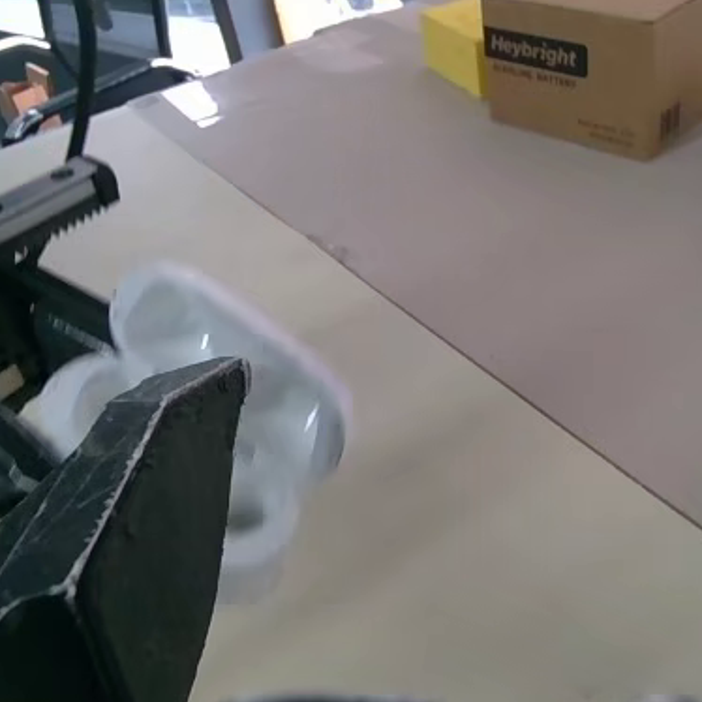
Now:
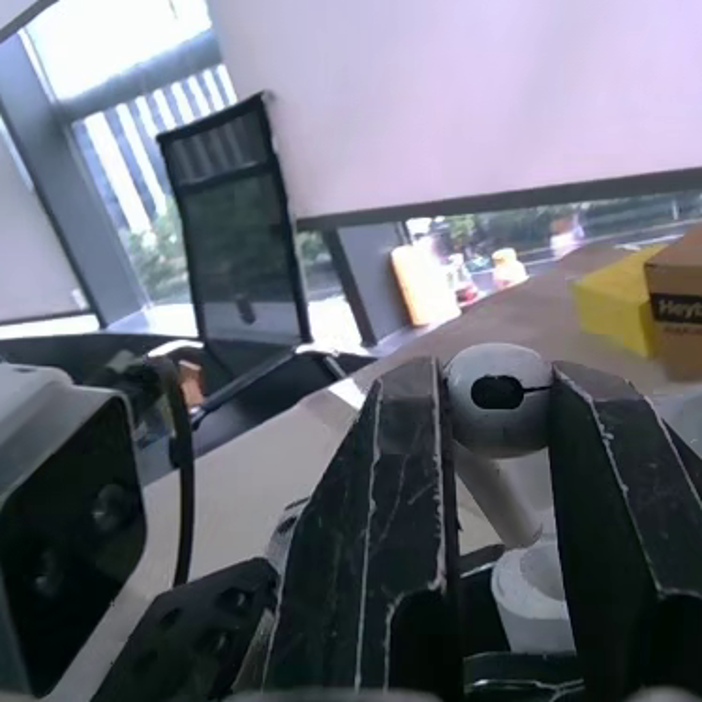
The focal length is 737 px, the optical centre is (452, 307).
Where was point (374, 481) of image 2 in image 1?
on the gripper
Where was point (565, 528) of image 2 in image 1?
on the gripper
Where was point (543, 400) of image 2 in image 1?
on the gripper
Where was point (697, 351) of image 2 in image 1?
[515, 94]
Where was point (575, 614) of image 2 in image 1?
on the gripper
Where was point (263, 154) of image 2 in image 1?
out of view
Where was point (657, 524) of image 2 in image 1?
on the gripper
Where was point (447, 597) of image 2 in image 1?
on the gripper
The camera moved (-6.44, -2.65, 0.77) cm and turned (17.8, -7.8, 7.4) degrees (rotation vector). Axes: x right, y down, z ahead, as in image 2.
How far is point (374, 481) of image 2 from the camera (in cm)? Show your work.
Same point in image 1: it moves with the camera, so can't triangulate
Depth ≈ 6.7 cm
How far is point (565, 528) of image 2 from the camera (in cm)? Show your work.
Same point in image 1: it moves with the camera, so can't triangulate
Depth ≈ 8.1 cm
